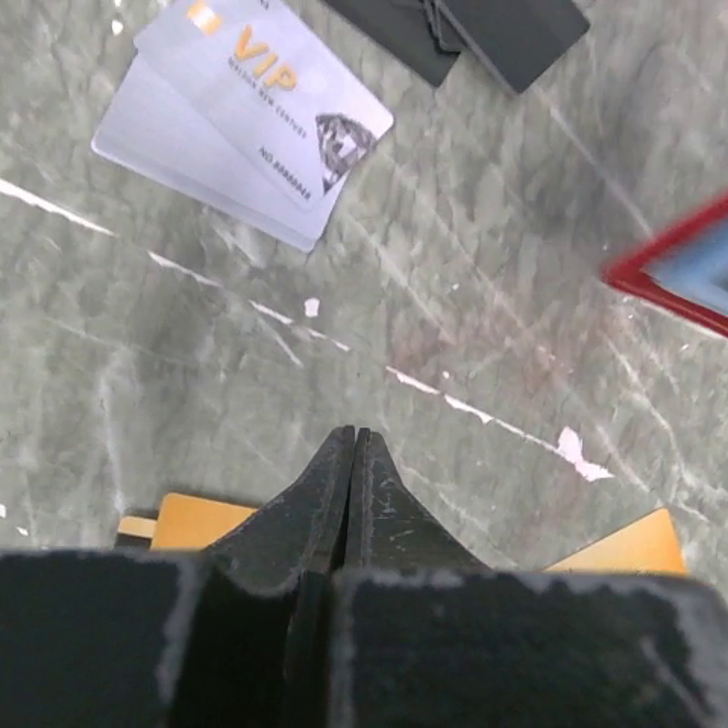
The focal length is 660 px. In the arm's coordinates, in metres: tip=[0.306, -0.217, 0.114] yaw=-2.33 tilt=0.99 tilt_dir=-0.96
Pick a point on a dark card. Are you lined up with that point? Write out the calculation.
Dark card: at (519, 34)
Going straight down, the gripper lands at: (292, 433)
Error right in the picture ≈ 0.091 m
Error up in the picture ≈ 0.169 m
Picture right, in the arm's axes = (cos(yaw), sin(yaw)) = (cos(-2.33), sin(-2.33)) = (-0.688, -0.725)
Picture up, in the arm's axes = (-sin(yaw), cos(yaw)) = (0.725, -0.688)
Move = error right × picture right + error up × picture up = 0.091 × (-0.688, -0.725) + 0.169 × (0.725, -0.688) = (0.060, -0.182) m
Goal = tip + move = (0.306, -0.217) + (0.060, -0.182) = (0.366, -0.399) m
Distance to move = √(0.060² + (-0.182)²) = 0.192 m
Lined up (within 0.02 m)? 0.192 ≥ 0.02, so no
